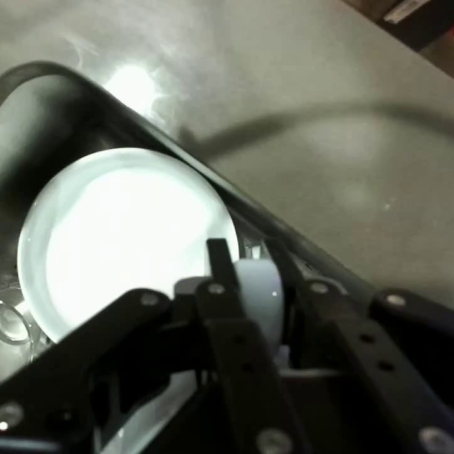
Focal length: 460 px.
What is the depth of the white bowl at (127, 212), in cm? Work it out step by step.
Actual span ≈ 15.4 cm
Edge pixels: (18, 270), (215, 192)
Apparent span = √((215 - 18)² + (270 - 192)²) = 212 px
Depth = focal length × actual span / apparent span = 460 × 15.4 / 212 = 33.4 cm
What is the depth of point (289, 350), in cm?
13.7
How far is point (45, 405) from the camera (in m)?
0.09
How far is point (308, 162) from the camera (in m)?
0.21
